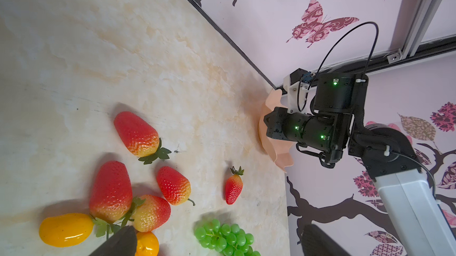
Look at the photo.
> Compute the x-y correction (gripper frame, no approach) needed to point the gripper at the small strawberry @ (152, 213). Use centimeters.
Move the gripper 7.7cm to the left and 8.5cm down.
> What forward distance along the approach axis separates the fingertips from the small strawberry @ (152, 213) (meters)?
Still 0.088m.
